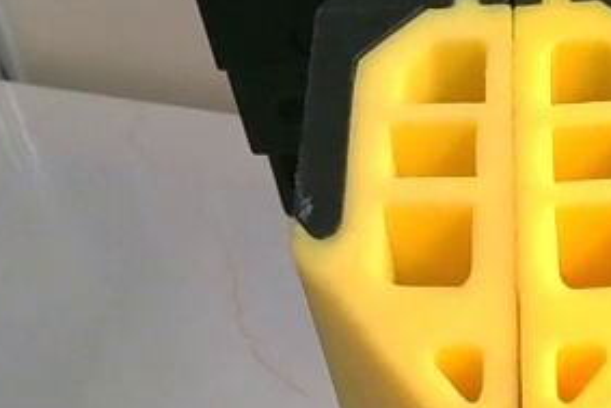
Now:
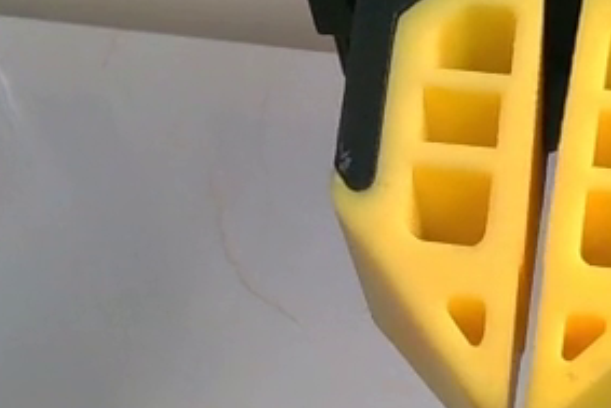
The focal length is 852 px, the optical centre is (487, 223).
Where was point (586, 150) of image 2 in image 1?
moved
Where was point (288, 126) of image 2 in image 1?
hidden
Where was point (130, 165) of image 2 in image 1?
[151, 235]
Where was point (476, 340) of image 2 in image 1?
moved
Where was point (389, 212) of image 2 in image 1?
moved
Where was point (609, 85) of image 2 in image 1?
moved
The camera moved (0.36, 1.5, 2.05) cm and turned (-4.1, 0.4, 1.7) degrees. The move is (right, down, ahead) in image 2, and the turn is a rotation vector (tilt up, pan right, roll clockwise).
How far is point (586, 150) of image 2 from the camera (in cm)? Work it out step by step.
In image 1: it moved, so can't triangulate
Depth by eye ≈ 11.0 cm
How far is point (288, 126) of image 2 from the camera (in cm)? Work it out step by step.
In image 1: hidden, so can't triangulate
Depth by eye ≈ 74.0 cm
